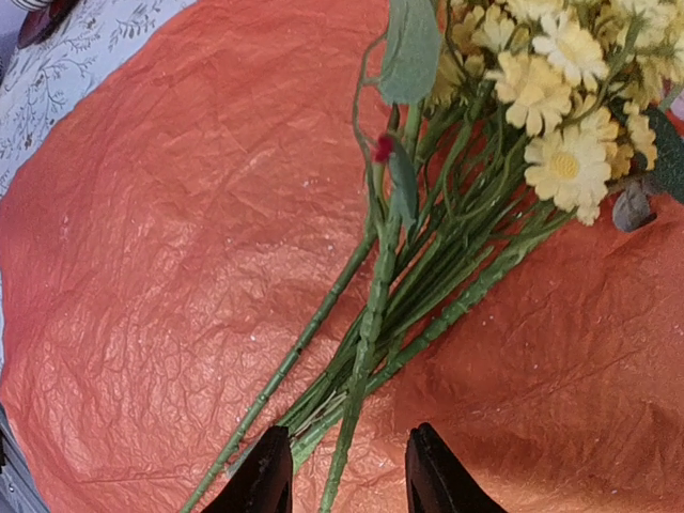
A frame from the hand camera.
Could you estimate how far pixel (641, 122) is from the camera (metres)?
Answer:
around 0.077 metres
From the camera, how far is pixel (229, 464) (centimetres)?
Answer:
around 15.0 centimetres
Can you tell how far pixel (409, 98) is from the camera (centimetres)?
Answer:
around 9.1 centimetres
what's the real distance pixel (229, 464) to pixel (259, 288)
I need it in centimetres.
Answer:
around 8.9 centimetres
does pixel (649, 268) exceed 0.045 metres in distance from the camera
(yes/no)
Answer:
yes
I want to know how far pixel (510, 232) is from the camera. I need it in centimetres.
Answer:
around 10.5 centimetres
